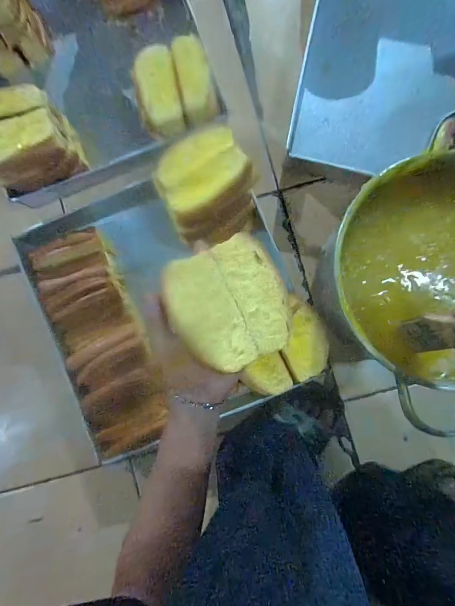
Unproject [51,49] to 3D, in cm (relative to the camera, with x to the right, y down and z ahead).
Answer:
(-34.8, -50.0, 62.5)

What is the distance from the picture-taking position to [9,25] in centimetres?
54.8

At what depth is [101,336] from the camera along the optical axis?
1.818 feet

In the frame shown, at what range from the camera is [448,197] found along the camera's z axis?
0.417m

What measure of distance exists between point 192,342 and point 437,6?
0.762 metres

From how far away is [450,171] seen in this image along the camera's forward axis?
40.5 cm

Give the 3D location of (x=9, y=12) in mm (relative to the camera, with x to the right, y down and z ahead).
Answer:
(-369, -494, 537)

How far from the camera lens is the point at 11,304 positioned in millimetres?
728

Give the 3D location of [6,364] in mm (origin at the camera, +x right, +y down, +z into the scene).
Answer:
(-497, 138, 711)

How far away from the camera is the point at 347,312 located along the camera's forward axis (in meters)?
0.395

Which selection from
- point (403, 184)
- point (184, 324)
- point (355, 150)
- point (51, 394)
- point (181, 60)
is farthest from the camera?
point (51, 394)

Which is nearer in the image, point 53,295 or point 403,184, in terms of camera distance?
point 403,184

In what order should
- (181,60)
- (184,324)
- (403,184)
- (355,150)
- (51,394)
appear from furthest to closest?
(51,394) → (355,150) → (181,60) → (403,184) → (184,324)

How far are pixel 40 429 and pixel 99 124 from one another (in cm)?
68.7

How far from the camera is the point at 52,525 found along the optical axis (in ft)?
1.908

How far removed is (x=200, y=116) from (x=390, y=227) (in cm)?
34.9

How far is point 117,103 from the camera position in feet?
2.036

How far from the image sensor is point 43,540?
571mm

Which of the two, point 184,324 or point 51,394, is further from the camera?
point 51,394

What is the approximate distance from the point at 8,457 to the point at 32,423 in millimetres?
78

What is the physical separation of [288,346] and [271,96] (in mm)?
475

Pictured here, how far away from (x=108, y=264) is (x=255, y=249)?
12.87 inches
